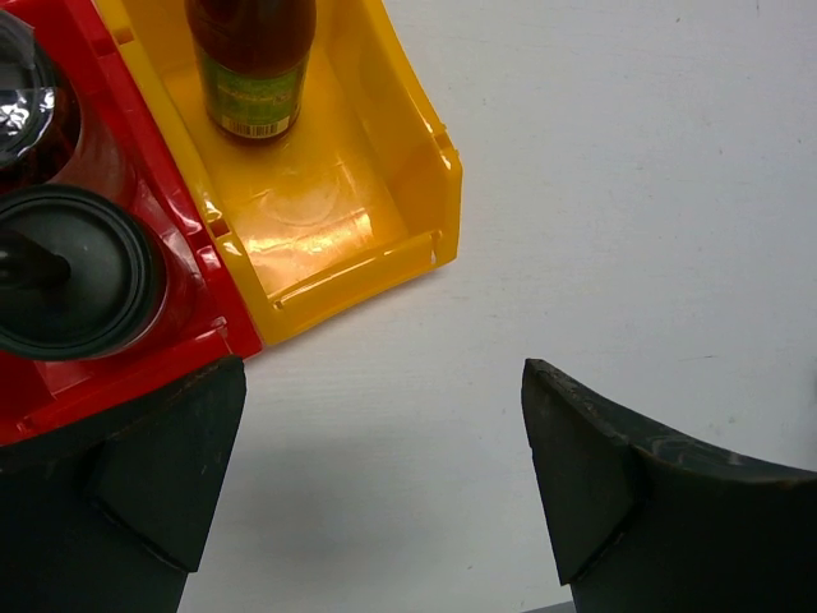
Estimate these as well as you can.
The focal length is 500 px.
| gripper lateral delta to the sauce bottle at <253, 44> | left by 0.053 meters |
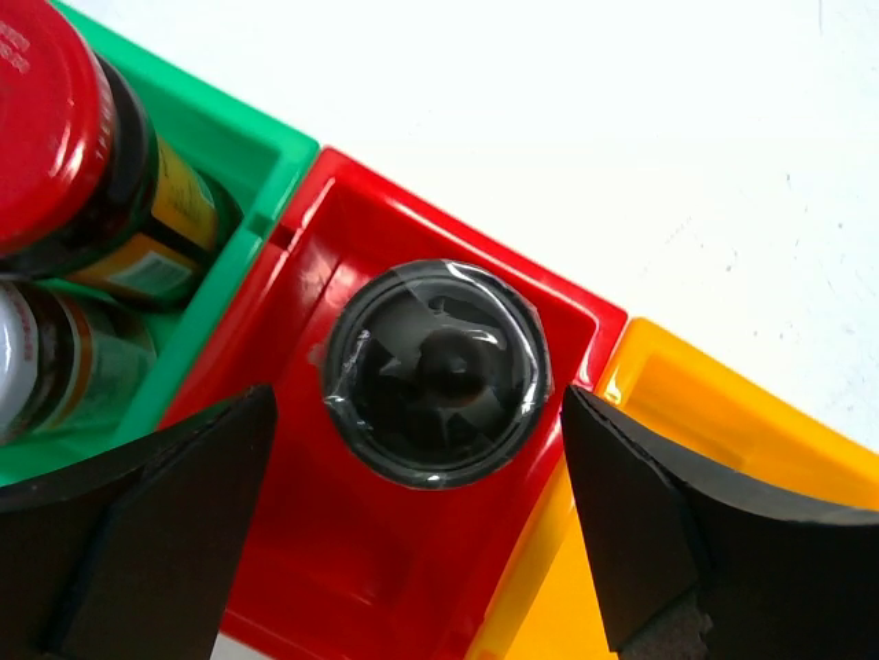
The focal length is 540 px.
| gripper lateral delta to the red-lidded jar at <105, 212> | left by 0.077 meters |
